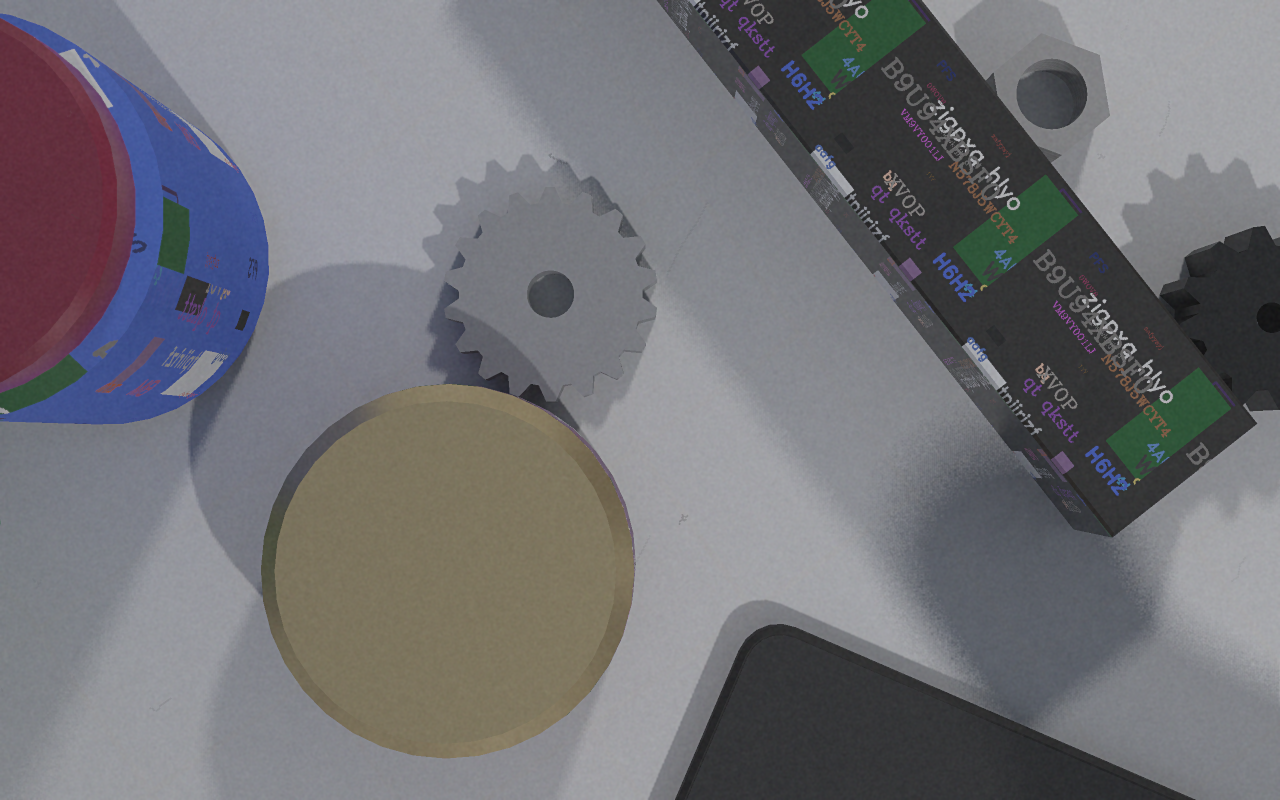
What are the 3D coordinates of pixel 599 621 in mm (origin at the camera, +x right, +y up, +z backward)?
(-9, -50, -387)

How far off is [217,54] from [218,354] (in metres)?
0.080

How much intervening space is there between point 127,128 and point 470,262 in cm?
10.7

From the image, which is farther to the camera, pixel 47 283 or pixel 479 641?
pixel 479 641

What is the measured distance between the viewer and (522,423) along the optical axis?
38.8 cm

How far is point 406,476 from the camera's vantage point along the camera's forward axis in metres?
0.388

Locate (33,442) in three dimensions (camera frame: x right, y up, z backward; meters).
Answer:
(-0.149, -0.010, -0.424)

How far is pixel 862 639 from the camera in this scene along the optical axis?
421 millimetres

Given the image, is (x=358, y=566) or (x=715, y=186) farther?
(x=715, y=186)

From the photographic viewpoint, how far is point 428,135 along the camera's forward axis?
42.5cm

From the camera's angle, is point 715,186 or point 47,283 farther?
point 715,186

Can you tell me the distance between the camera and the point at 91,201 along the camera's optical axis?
0.308 metres

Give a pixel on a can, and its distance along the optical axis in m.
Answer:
(448, 570), 0.387 m

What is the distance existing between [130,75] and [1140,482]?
26.1 centimetres

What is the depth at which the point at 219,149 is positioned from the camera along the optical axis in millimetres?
411

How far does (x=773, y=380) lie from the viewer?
16.64 inches

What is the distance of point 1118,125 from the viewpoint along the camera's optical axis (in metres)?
0.424

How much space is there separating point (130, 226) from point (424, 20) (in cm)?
13.0
